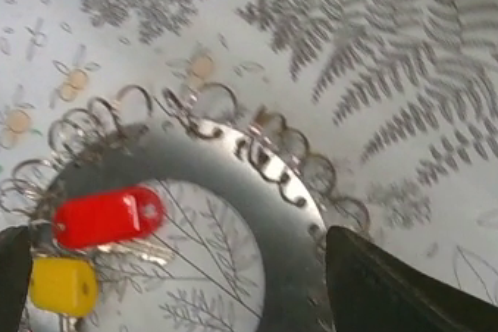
Q: In the real world, how long is the red-tagged key located at <124, 215>?
A: approx. 5.0 cm
Q: How wide is the red-tagged key located at <124, 215>, for grasping purposes?
A: approx. 2.1 cm
Q: Give me the depth of the red-tagged key located at <124, 215>.
A: approx. 24.3 cm
